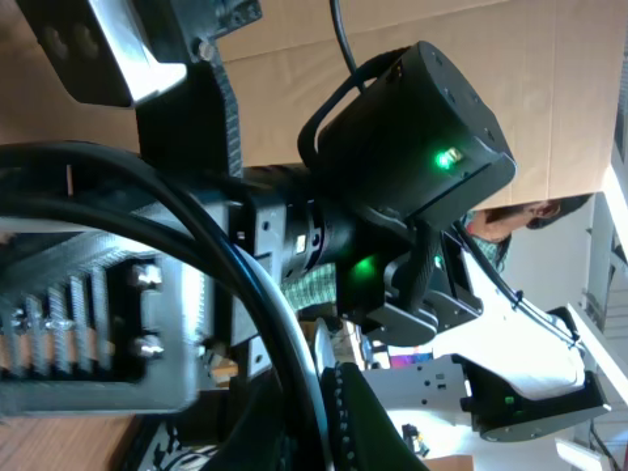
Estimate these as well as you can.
How far from the camera would you say the point at x=425, y=92 is, in m?
0.148 meters
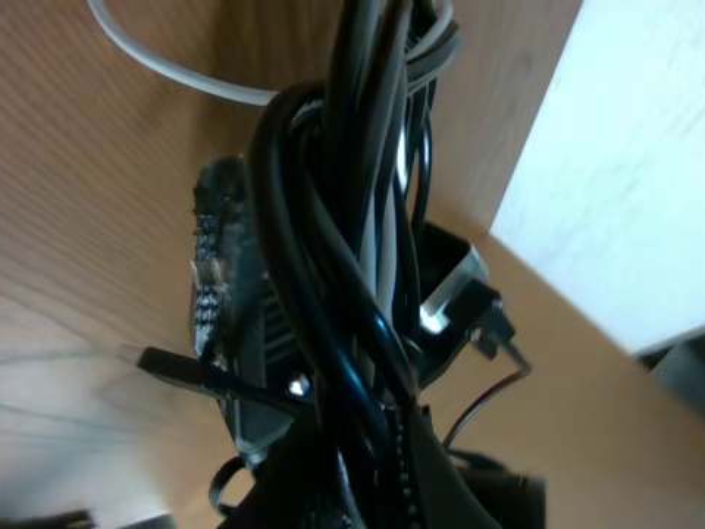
How far from the camera would you say the point at x=287, y=240 is, in m?
0.080 meters
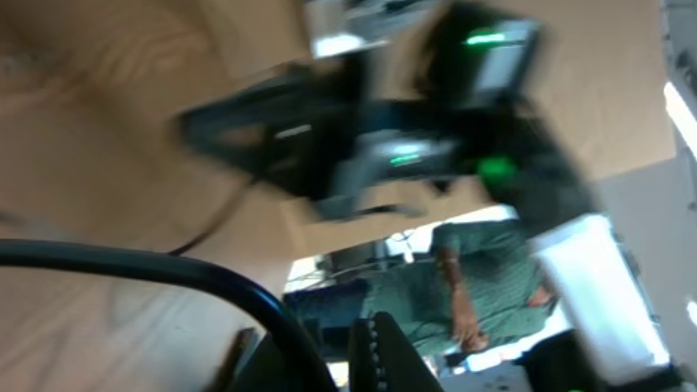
How far from the camera would you say the point at x=666, y=125 is, in m?
0.938 meters
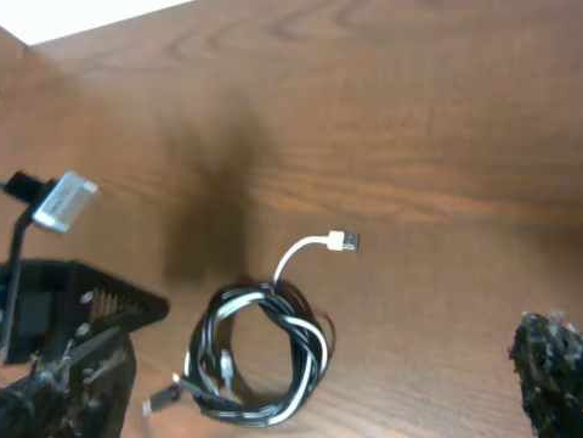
How far from the camera would you say the point at x=73, y=398 is, in m?
0.075 meters
